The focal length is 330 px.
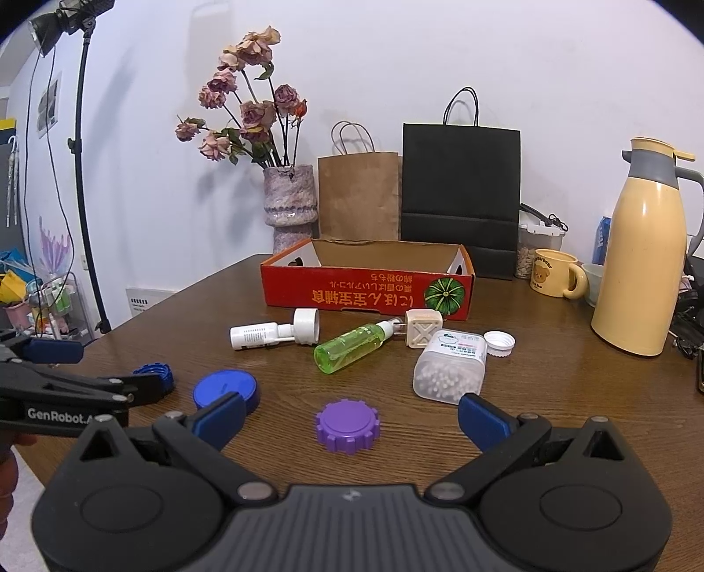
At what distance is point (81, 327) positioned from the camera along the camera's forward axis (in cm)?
144.2

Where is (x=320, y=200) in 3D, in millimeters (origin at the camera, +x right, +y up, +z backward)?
(-83, 296, -789)

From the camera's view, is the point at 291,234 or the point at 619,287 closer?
the point at 619,287

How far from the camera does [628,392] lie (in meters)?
0.278

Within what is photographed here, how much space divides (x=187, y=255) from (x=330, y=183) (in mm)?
610

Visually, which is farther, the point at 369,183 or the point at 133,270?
the point at 133,270

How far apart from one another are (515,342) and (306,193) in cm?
57.9

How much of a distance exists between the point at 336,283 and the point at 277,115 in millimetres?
429

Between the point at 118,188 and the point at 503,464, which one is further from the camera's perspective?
the point at 118,188

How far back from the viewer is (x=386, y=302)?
0.486 meters

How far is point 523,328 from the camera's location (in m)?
0.442

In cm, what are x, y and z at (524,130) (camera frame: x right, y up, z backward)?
(41.0, 45.0, -61.1)

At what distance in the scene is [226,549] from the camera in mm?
38

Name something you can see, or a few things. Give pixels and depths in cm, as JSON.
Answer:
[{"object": "red box", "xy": [368, 290], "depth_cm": 48.4}, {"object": "purple cap", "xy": [347, 426], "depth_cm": 25.3}]

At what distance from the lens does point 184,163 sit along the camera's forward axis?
0.897 metres

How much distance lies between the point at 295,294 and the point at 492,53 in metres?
0.743

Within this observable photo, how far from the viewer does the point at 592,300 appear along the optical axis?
20.00 inches

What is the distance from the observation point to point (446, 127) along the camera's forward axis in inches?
22.95
